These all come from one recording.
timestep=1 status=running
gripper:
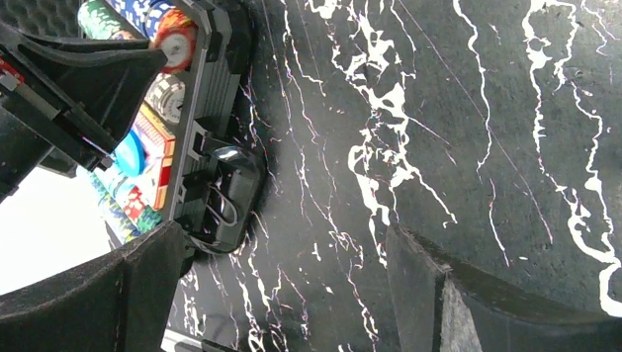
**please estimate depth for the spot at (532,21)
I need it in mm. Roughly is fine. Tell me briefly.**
I'd estimate 219 mm.

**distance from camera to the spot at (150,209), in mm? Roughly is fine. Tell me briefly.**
It's about 446 mm away.

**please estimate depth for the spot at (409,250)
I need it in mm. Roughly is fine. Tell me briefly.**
I'd say 114 mm.

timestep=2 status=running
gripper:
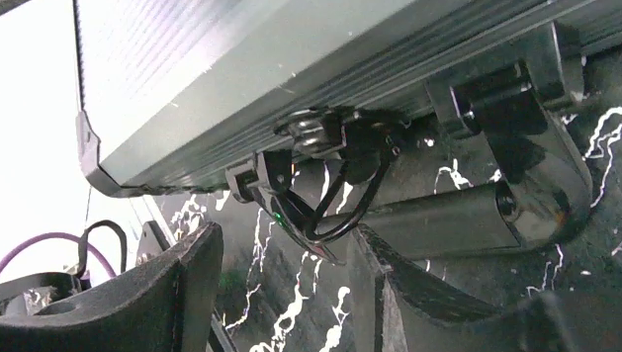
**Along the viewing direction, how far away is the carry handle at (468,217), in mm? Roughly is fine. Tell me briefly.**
Depth: 146 mm.

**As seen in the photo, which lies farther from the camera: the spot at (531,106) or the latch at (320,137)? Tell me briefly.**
The latch at (320,137) sits farther back.

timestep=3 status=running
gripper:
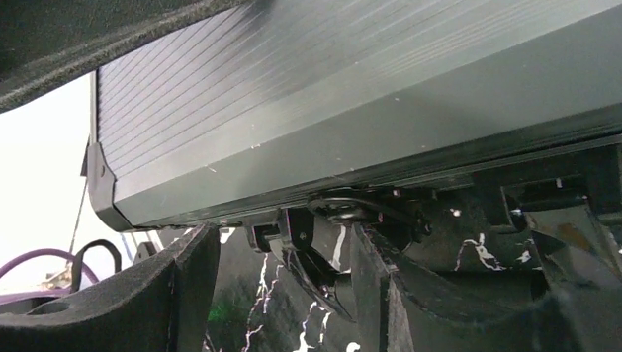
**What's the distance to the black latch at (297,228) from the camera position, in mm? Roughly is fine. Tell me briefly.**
Depth: 189 mm.

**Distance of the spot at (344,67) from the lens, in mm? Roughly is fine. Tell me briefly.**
Estimated at 99 mm.

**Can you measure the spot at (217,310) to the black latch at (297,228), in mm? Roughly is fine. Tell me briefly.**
Approximately 167 mm.

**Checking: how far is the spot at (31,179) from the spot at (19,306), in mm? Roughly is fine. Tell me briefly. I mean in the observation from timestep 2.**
Approximately 328 mm.

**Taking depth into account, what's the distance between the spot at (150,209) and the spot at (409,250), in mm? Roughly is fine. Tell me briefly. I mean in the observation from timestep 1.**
Around 384 mm.

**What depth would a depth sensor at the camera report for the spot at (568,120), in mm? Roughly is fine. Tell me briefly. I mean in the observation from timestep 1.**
About 218 mm from the camera.

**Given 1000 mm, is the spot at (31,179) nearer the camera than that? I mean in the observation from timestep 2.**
Yep

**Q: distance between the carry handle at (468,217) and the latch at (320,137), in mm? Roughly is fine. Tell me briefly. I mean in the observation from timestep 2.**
57 mm

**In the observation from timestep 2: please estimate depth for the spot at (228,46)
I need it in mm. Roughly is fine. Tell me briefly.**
Around 115 mm.

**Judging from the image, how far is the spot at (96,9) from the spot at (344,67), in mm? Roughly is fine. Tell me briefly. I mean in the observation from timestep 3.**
They're about 59 mm apart.

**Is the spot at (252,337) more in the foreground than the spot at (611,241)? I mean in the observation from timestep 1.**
Nope

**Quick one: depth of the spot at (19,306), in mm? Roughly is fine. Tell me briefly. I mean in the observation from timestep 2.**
289 mm or so.

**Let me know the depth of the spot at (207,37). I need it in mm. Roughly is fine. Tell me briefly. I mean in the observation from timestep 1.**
Roughly 320 mm.

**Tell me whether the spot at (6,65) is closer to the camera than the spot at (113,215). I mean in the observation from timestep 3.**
Yep

